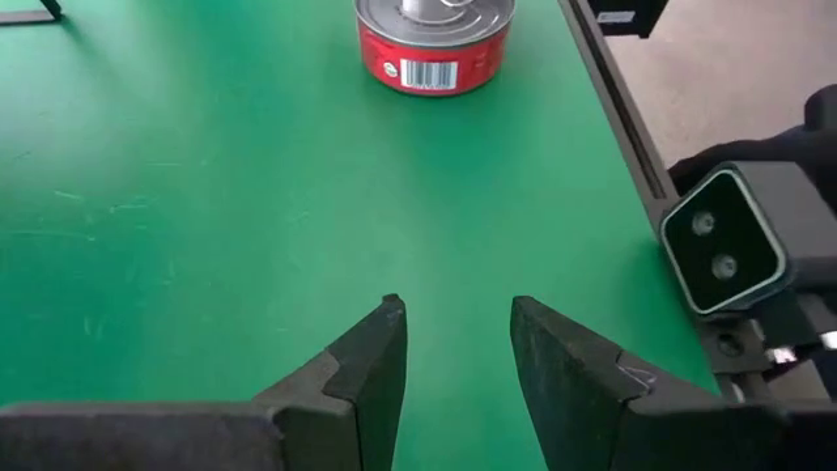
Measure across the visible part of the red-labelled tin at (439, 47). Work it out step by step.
Physical size ≈ 7.3 cm
Opposite edges: (361, 47), (502, 47)
Apparent size = 502 - 361 = 141 px
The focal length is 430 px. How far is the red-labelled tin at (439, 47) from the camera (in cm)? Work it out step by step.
Distance from the camera = focal length · physical size / apparent size = 430 · 7.3 / 141 = 22.3 cm
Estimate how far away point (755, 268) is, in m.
0.135
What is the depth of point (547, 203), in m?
0.195
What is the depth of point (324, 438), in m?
0.045
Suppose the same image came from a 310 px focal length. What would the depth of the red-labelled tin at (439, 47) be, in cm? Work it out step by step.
Distance from the camera = focal length · physical size / apparent size = 310 · 7.3 / 141 = 16.0 cm
